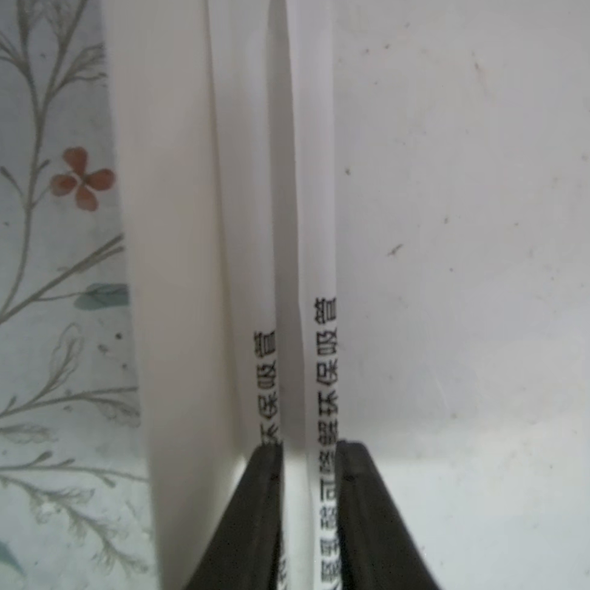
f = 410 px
Say how the jaws should travel, in their own frame, to arrive at the storage box @ (586, 252).

right by 6.6 cm / up by 3.8 cm / forward by 2.7 cm

